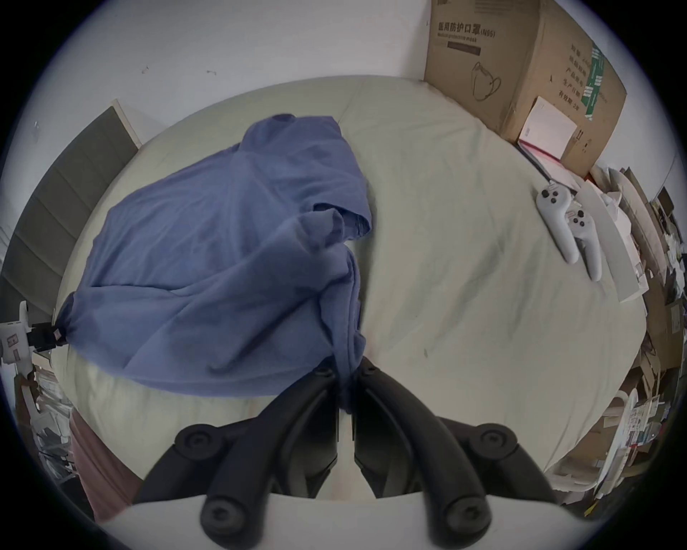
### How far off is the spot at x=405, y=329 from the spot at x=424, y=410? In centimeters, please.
Estimated: 9.0 centimeters.

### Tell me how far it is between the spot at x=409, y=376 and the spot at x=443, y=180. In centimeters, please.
Straight line: 23.1 centimeters.

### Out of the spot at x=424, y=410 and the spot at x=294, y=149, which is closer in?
That's the spot at x=424, y=410.

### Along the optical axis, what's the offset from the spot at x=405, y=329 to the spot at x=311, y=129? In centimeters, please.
by 10.3 centimeters

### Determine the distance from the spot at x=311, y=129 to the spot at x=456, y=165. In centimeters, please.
About 22.1 centimeters, straight-line.

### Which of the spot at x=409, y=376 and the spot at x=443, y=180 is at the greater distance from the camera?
I think the spot at x=443, y=180.

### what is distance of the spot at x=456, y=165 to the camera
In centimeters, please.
The camera is 24.1 centimeters from the spot at x=456, y=165.

